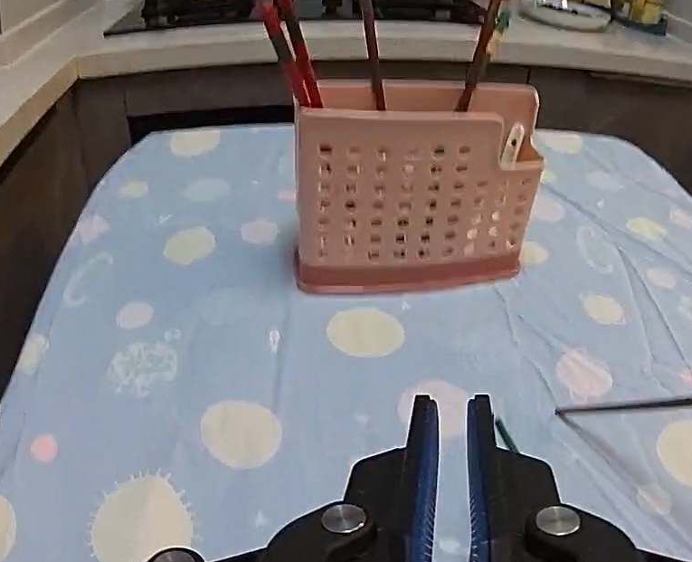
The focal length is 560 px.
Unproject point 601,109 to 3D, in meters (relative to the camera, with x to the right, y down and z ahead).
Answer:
(0.494, -0.341, 0.980)

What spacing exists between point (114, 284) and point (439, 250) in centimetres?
26.3

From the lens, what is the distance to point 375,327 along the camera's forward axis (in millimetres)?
400

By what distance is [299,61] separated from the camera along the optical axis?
1.076 feet

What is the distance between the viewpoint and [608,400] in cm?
34.2

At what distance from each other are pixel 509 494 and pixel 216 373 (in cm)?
30.0

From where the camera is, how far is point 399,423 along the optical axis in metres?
0.334

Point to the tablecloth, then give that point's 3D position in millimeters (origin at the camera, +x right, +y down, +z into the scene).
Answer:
(235,365), at (-75, 56, 369)

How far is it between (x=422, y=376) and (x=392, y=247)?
0.331ft

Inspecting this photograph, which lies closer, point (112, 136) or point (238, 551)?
point (238, 551)

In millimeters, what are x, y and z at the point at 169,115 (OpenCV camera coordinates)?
(-311, -277, 897)

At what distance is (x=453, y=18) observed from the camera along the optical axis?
98.1 cm

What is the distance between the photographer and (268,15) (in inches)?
11.24

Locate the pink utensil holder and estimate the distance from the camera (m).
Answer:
(416,210), 0.391 m

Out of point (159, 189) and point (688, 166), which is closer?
point (159, 189)

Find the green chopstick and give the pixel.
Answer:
(505,434)

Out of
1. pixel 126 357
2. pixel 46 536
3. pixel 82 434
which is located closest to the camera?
pixel 46 536

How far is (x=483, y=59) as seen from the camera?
0.383 m

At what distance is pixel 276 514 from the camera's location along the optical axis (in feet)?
0.929

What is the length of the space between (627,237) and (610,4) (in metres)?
0.919
